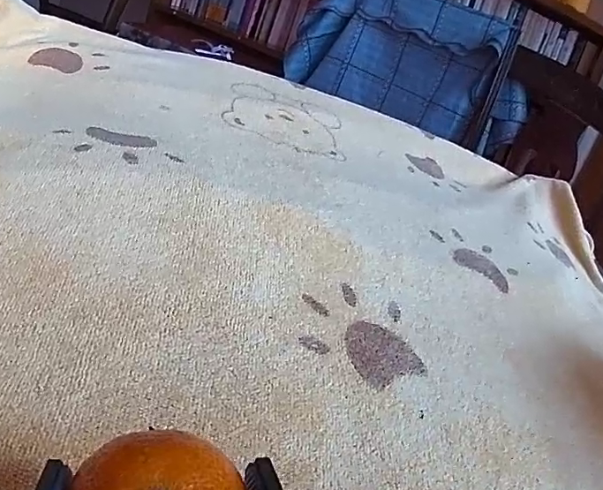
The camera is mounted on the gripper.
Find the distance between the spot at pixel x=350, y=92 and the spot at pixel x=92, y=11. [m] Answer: around 1.902 metres
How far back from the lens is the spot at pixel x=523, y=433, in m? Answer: around 0.242 metres
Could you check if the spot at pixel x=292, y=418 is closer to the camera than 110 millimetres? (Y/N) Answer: N
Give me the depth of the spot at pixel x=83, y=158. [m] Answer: around 0.258 metres
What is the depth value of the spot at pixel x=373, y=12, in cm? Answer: around 137.1 centimetres
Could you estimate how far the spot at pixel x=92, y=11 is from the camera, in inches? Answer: around 103.3 inches
